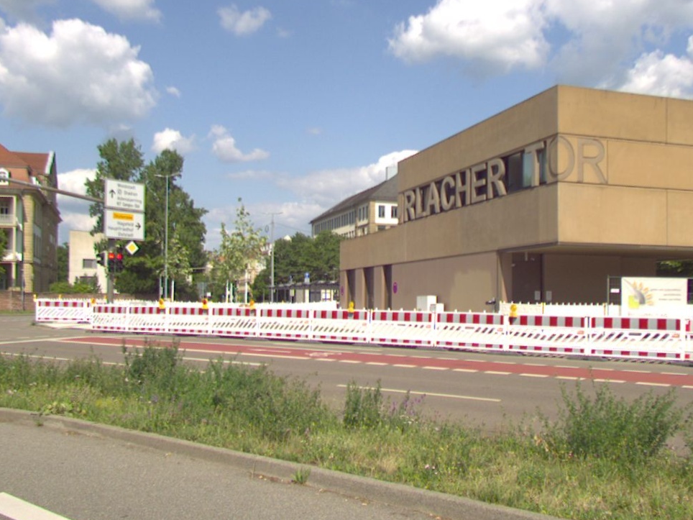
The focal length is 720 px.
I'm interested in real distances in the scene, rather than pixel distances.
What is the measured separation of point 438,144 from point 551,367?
52.1 ft

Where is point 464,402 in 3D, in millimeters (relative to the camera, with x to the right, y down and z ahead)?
(1708, 1989, 10278)

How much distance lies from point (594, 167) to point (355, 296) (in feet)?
63.7

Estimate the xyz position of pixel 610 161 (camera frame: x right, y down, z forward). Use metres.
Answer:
(8.15, -2.93, 22.16)

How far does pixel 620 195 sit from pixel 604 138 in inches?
69.4

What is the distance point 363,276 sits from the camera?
126 feet

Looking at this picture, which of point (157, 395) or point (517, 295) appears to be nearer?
point (157, 395)

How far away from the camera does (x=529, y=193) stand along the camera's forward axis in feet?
75.4

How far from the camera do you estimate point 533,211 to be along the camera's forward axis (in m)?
22.7

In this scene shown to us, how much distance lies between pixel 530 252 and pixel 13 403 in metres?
18.5

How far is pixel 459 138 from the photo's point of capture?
2781 centimetres

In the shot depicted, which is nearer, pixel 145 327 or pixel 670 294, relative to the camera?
pixel 670 294

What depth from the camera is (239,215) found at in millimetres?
33623

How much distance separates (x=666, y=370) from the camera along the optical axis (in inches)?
577

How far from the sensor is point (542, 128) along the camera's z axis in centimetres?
2235

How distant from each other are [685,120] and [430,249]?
35.8ft

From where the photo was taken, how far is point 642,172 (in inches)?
886

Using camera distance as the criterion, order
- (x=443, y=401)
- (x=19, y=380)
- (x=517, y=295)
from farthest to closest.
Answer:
(x=517, y=295)
(x=443, y=401)
(x=19, y=380)

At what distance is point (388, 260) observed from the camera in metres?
34.8

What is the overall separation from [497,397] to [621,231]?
44.3 ft

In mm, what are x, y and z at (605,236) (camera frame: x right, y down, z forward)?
(7949, -708, 21980)

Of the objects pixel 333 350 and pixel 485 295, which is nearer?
pixel 333 350

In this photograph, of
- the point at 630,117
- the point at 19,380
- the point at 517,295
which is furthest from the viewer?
the point at 517,295
